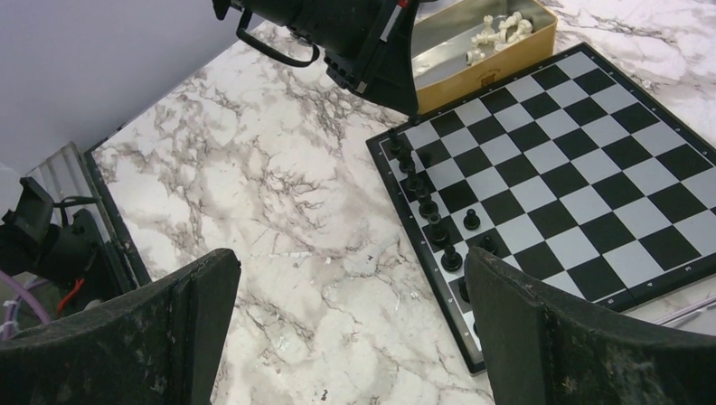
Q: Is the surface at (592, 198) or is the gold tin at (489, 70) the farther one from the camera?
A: The gold tin at (489, 70)
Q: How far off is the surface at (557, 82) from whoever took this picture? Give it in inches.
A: 17.1in
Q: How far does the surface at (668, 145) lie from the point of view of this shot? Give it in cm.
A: 35.9cm
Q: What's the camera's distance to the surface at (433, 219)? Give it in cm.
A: 37.4cm
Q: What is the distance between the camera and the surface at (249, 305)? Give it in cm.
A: 42.3cm
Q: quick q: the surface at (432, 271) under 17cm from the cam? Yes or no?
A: No
